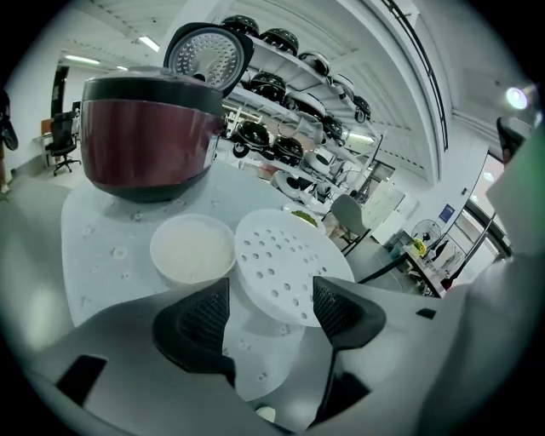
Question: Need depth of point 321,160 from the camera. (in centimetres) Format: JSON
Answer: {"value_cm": 131.0}

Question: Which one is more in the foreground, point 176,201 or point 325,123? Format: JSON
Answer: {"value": "point 176,201"}

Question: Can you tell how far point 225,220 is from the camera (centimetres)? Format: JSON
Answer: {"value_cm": 26.6}

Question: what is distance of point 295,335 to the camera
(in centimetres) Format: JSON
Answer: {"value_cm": 15.0}

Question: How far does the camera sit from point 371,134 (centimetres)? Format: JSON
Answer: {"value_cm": 120.6}

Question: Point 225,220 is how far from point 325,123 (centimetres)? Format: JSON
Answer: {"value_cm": 132.2}

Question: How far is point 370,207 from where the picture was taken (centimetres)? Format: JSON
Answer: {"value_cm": 371.9}

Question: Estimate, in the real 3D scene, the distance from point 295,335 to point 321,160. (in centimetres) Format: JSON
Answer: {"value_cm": 150.9}

